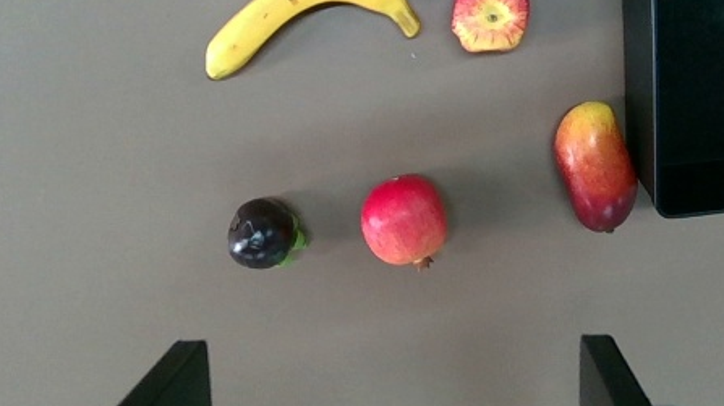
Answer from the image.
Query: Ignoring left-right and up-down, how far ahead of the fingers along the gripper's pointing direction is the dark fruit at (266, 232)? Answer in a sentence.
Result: It's 15.1 inches.
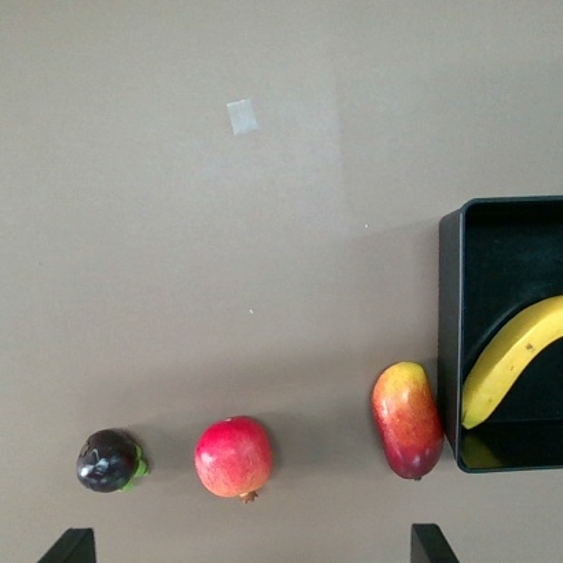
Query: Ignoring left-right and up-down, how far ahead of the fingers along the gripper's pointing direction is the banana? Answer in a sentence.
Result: It's 14.1 inches.
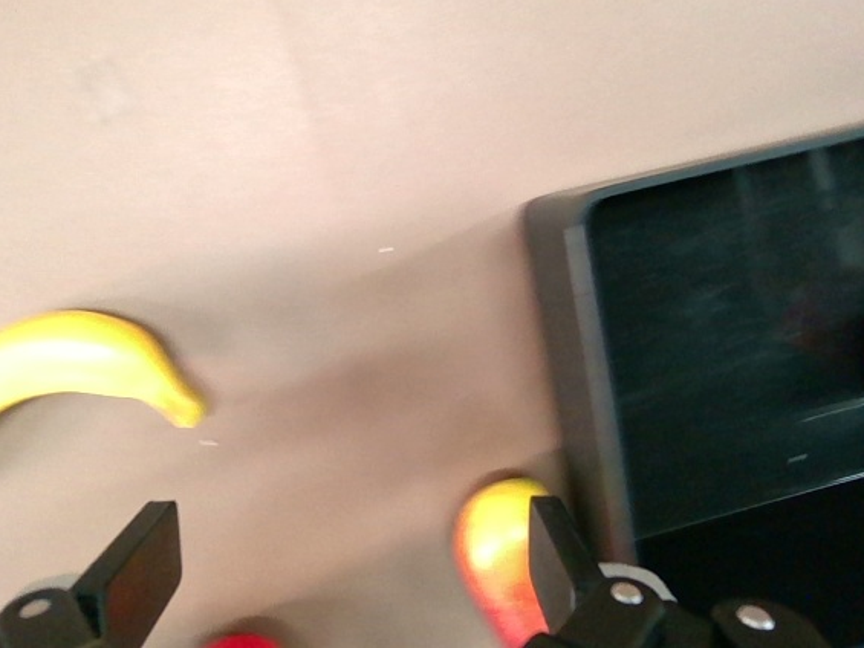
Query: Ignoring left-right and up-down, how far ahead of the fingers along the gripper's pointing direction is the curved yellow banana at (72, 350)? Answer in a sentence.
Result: It's 4.5 inches.
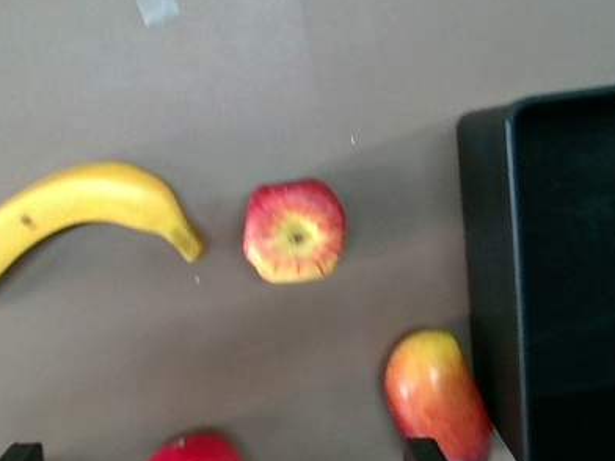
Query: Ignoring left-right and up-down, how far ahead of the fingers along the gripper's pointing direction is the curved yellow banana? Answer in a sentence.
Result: It's 8.8 inches.
